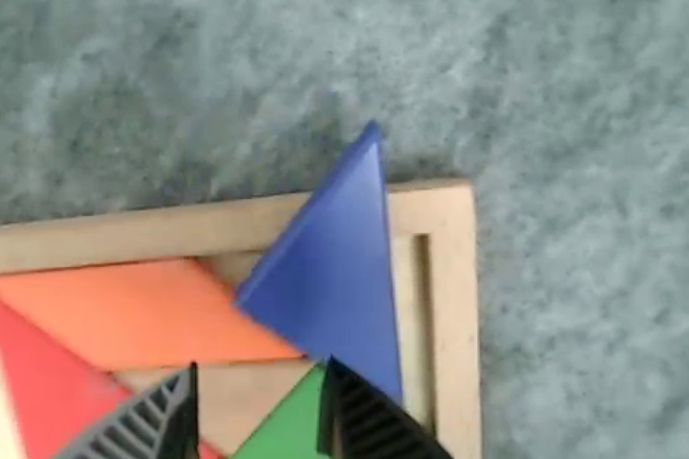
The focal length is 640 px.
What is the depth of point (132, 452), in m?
0.098
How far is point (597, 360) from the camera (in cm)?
15.2
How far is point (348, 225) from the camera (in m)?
0.128
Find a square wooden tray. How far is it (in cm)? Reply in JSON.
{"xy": [174, 221], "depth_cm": 14.0}
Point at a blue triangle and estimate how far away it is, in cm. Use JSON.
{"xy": [329, 256], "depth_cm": 13.1}
